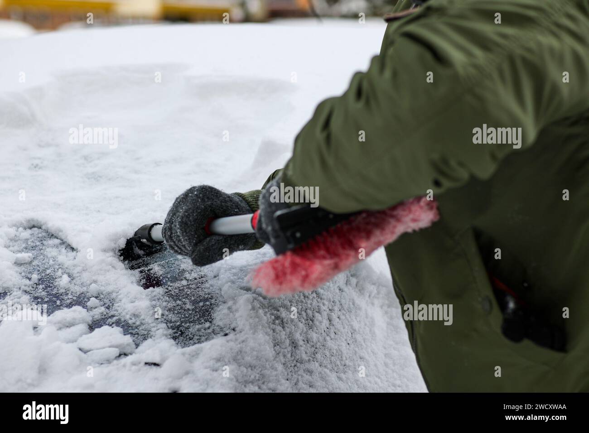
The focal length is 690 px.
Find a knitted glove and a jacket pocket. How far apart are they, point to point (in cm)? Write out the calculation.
Knitted glove: pixel (197, 218), depth ≈ 104.6 cm
Jacket pocket: pixel (516, 299), depth ≈ 81.5 cm
Difference in the image plane ≈ 42.3 cm
Depth difference = 104.6 - 81.5 = 23.1 cm
Total distance = sqrt(difference in the image plane^2 + depth difference^2) = sqrt(42.3^2 + 23.1^2) = 48.2 cm
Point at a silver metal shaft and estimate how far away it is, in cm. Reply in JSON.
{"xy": [218, 227], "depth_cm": 105.4}
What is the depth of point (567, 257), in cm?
79.5
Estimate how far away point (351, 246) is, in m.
0.790
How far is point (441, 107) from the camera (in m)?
0.647
